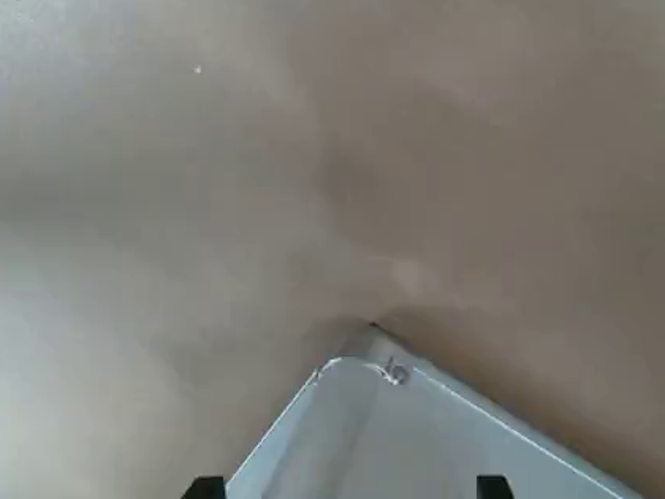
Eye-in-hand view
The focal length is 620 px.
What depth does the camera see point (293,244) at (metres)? about 0.203m
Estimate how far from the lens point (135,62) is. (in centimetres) about 18.8cm
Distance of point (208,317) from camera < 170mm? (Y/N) N
